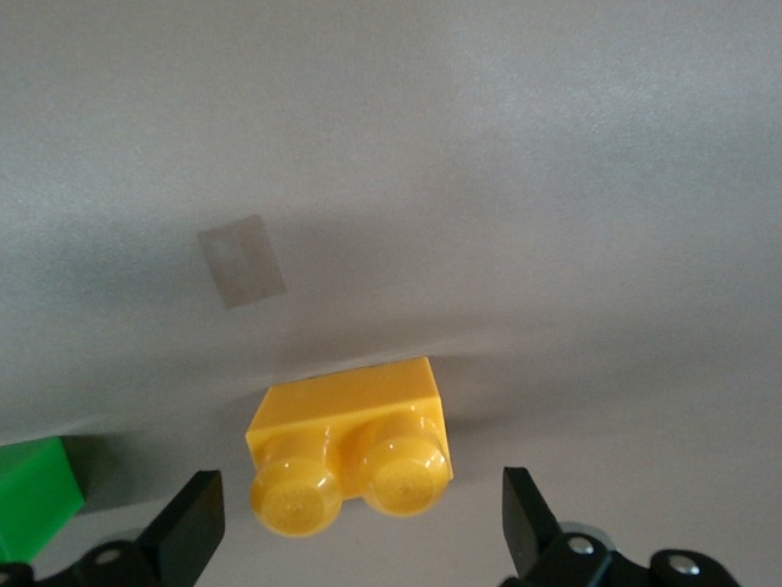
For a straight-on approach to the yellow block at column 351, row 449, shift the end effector 4 millimeters to the left and 12 millimeters up.
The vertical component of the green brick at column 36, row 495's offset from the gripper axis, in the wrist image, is 11 millimeters down.
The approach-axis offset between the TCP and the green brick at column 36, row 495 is 7 millimeters.
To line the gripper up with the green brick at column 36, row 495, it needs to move 121 millimeters to the left.
